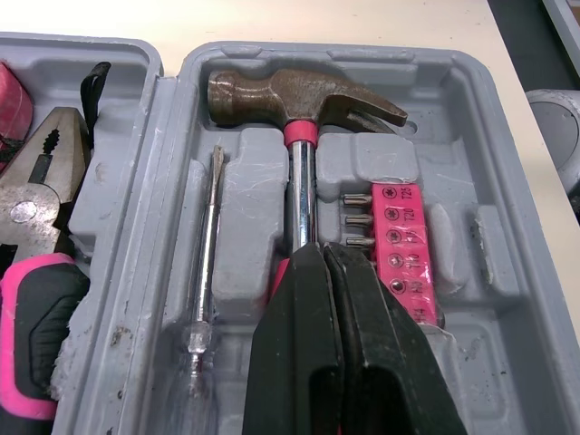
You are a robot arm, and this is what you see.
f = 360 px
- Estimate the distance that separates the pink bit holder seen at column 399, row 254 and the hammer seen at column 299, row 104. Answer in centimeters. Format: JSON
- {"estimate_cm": 6}
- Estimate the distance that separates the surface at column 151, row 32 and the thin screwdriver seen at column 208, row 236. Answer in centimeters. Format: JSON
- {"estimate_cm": 12}
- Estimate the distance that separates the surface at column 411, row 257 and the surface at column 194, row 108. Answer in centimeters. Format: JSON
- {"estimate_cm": 9}
